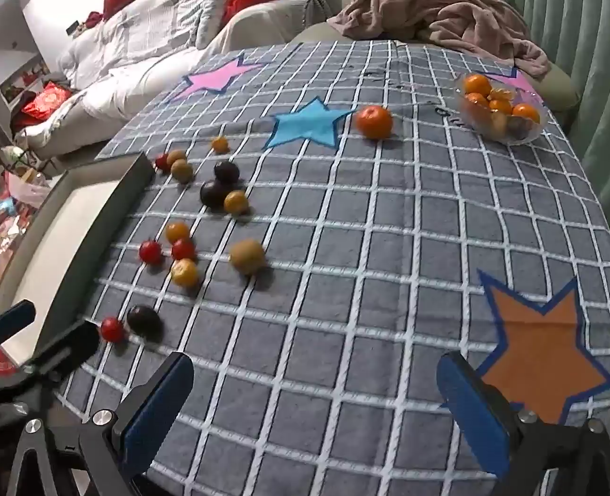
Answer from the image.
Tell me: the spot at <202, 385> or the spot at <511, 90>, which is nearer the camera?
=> Looks like the spot at <202, 385>.
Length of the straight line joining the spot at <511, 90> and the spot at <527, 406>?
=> ~35.9 cm
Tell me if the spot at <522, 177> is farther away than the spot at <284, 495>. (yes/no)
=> yes
